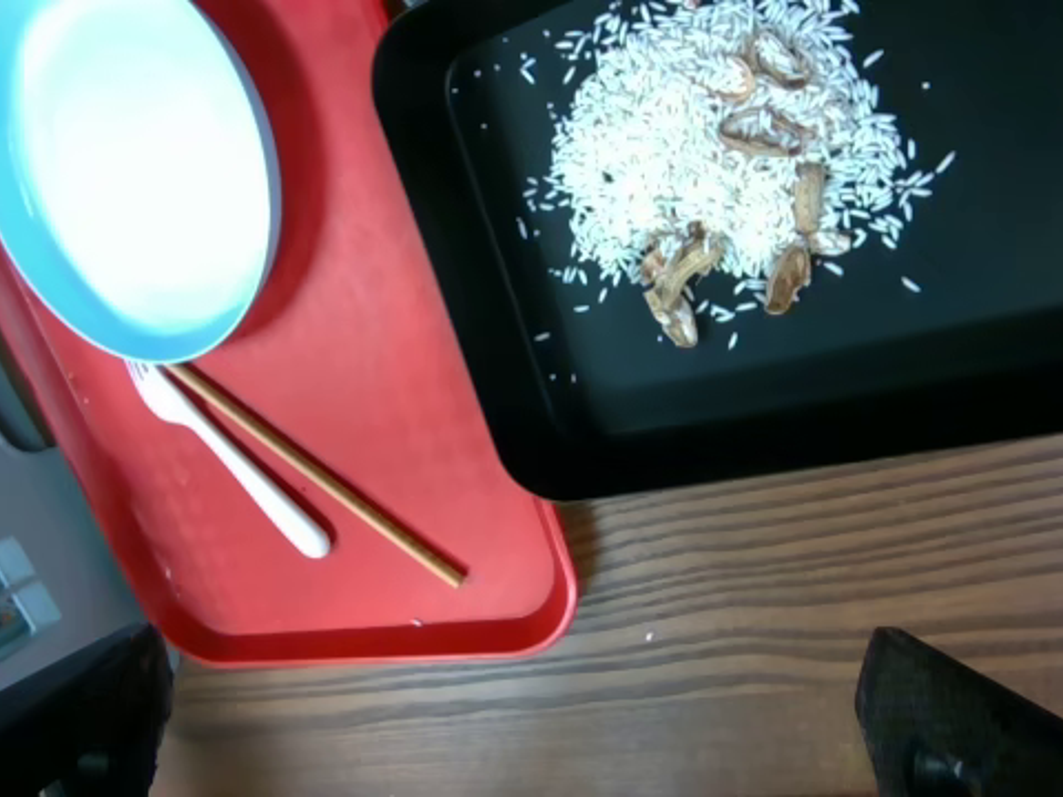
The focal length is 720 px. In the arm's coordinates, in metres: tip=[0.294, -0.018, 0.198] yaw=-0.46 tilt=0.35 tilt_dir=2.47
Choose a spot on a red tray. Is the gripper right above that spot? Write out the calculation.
Red tray: pixel (339, 361)
Going straight down, the gripper lands at: (693, 313)
Gap right in the image ≈ -0.166 m
Gap up in the image ≈ -0.040 m
Image right, in the arm's axes = (cos(yaw), sin(yaw)) = (cos(-0.46), sin(-0.46)) = (0.896, -0.444)
Image up, in the arm's axes = (-sin(yaw), cos(yaw)) = (0.444, 0.896)
Move = gap right · image right + gap up · image up = -0.166 · (0.896, -0.444) + (-0.040) · (0.444, 0.896) = (-0.166, 0.038) m
Target = tip + move = (0.294, -0.018) + (-0.166, 0.038) = (0.128, 0.020) m
Length of the move = √((-0.166)² + 0.038²) = 0.170 m
Lined up (within 0.02 m)? 0.170 ≥ 0.02, so no
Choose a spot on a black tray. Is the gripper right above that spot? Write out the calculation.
Black tray: pixel (1059, 335)
Going straight down, the gripper lands at: (693, 313)
Gap right in the image ≈ 0.119 m
Gap up in the image ≈ 0.002 m
Image right, in the arm's axes = (cos(yaw), sin(yaw)) = (cos(-0.46), sin(-0.46)) = (0.896, -0.444)
Image up, in the arm's axes = (-sin(yaw), cos(yaw)) = (0.444, 0.896)
Move = gap right · image right + gap up · image up = 0.119 · (0.896, -0.444) + 0.002 · (0.444, 0.896) = (0.108, -0.051) m
Target = tip + move = (0.294, -0.018) + (0.108, -0.051) = (0.402, -0.069) m
Length of the move = √(0.108² + (-0.051)²) = 0.119 m
Lined up (within 0.02 m)? 0.119 ≥ 0.02, so no
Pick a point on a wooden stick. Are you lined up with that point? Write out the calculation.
Wooden stick: pixel (202, 388)
Going straight down, the gripper lands at: (693, 313)
Gap right in the image ≈ -0.248 m
Gap up in the image ≈ -0.063 m
Image right, in the arm's axes = (cos(yaw), sin(yaw)) = (cos(-0.46), sin(-0.46)) = (0.896, -0.444)
Image up, in the arm's axes = (-sin(yaw), cos(yaw)) = (0.444, 0.896)
Move = gap right · image right + gap up · image up = -0.248 · (0.896, -0.444) + (-0.063) · (0.444, 0.896) = (-0.250, 0.054) m
Target = tip + move = (0.294, -0.018) + (-0.250, 0.054) = (0.044, 0.036) m
Length of the move = √((-0.250)² + 0.054²) = 0.256 m
Lined up (within 0.02 m)? 0.256 ≥ 0.02, so no
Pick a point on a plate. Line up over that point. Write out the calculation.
Plate: pixel (125, 162)
Going straight down, the gripper lands at: (693, 313)
Gap right in the image ≈ -0.275 m
Gap up in the image ≈ 0.051 m
Image right, in the arm's axes = (cos(yaw), sin(yaw)) = (cos(-0.46), sin(-0.46)) = (0.896, -0.444)
Image up, in the arm's axes = (-sin(yaw), cos(yaw)) = (0.444, 0.896)
Move = gap right · image right + gap up · image up = -0.275 · (0.896, -0.444) + 0.051 · (0.444, 0.896) = (-0.224, 0.168) m
Target = tip + move = (0.294, -0.018) + (-0.224, 0.168) = (0.070, 0.150) m
Length of the move = √((-0.224)² + 0.168²) = 0.280 m
Lined up before moving (within 0.02 m)? 0.280 ≥ 0.02, so no
